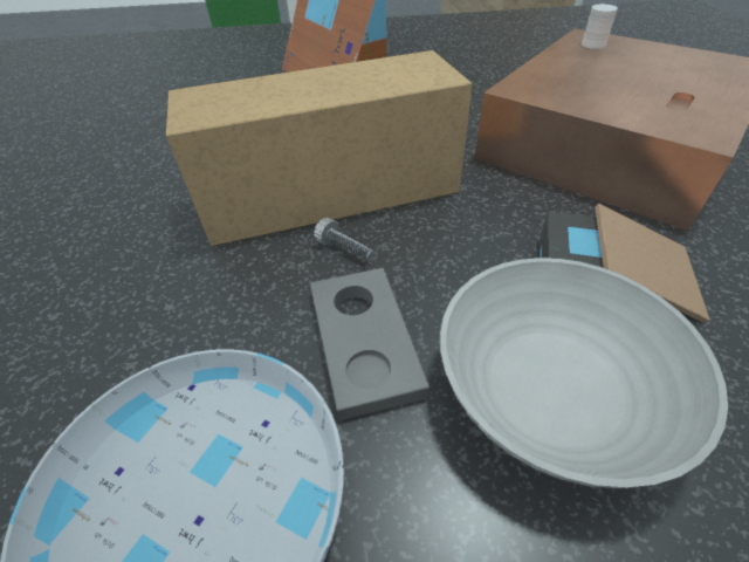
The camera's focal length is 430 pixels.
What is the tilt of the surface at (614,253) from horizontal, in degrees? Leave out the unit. 23
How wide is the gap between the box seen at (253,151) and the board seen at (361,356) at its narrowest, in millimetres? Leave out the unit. 73
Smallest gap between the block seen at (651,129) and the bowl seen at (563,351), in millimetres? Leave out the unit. 120
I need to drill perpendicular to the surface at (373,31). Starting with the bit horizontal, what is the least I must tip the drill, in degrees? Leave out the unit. 0
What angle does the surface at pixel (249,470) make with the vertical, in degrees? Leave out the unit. 90
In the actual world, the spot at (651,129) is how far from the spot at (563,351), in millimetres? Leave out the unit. 181
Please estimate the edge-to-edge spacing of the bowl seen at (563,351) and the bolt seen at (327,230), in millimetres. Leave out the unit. 81
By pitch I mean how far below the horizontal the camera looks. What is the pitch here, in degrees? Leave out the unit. 46
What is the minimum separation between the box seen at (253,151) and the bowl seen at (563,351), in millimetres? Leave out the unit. 121
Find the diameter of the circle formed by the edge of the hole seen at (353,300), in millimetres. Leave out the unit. 25
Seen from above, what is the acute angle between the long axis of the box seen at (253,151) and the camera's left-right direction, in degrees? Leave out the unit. 17
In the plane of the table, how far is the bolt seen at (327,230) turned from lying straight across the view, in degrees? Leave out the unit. 40
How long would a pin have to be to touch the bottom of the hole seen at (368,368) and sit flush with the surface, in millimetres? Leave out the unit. 4
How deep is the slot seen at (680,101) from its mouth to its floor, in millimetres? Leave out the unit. 5
